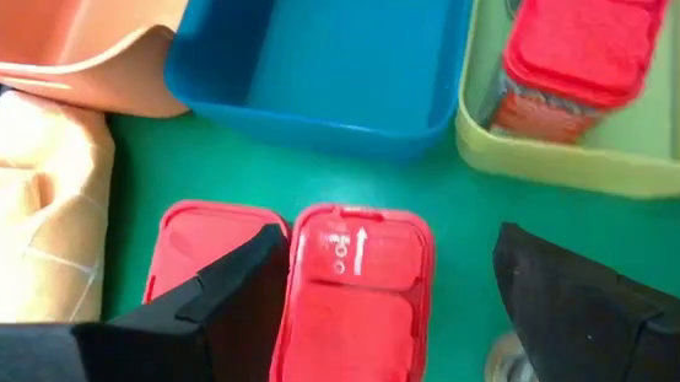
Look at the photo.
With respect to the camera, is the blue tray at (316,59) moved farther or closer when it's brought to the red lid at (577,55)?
closer
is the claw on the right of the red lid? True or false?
False
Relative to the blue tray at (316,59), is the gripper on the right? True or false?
True
